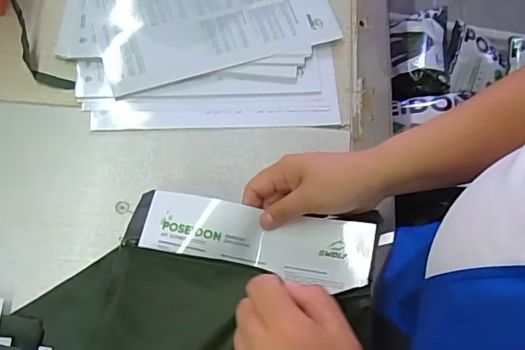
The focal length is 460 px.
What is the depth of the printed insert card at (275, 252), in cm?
40.4
